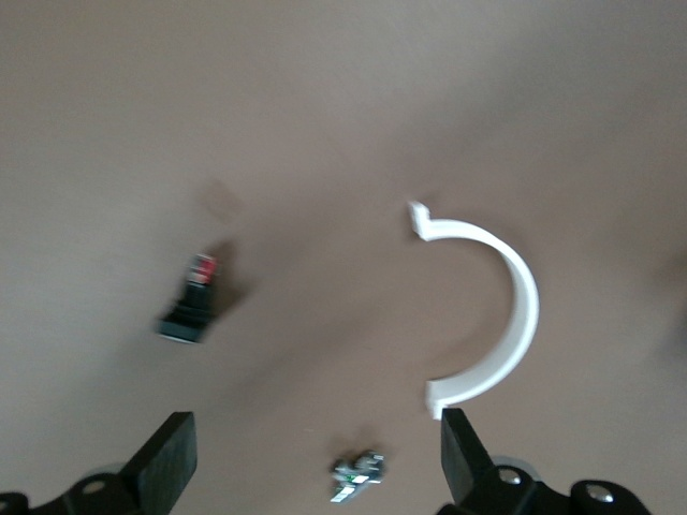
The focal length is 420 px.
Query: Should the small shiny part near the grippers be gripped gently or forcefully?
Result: Gently
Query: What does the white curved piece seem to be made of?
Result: It seems to be made of plastic.
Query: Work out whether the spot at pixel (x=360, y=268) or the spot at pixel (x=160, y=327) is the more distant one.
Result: spot at pixel (x=360, y=268)
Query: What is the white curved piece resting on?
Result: a plain brownish-grey surface
